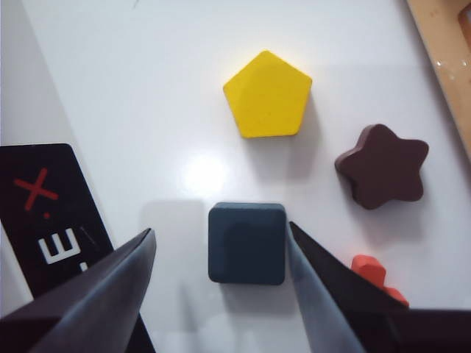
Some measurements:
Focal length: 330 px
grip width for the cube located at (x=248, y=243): 32 mm
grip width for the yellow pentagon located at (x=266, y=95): 33 mm
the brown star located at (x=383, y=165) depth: 131 mm
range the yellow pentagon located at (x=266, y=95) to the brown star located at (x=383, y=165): 53 mm
